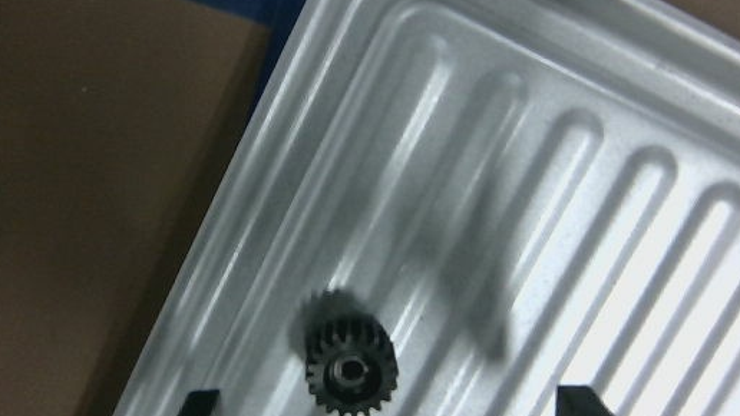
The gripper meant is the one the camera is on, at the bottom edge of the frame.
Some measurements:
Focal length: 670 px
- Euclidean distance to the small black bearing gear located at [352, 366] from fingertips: 1.4 cm
